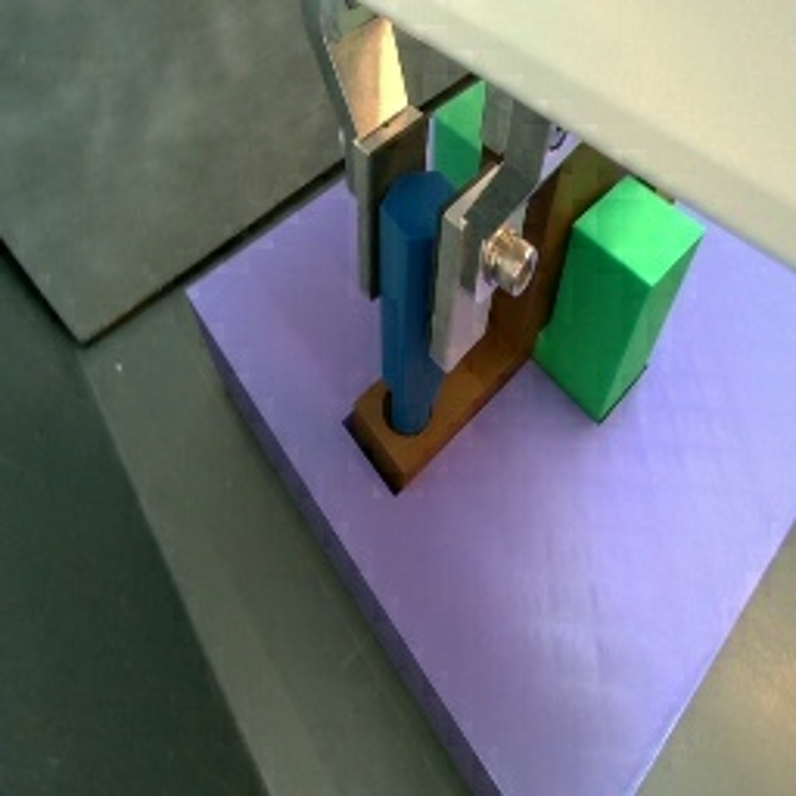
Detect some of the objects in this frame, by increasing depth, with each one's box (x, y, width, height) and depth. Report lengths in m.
- dark gray panel: [0, 258, 264, 538]; 0.151 m
- green block: [535, 177, 168, 246]; 0.152 m
- brown slotted block: [345, 146, 280, 348]; 0.152 m
- purple board: [190, 187, 606, 609]; 0.160 m
- green block: [435, 81, 50, 109]; 0.190 m
- dark gray panel: [84, 292, 382, 504]; 0.199 m
- dark gray panel: [0, 0, 339, 339]; 0.300 m

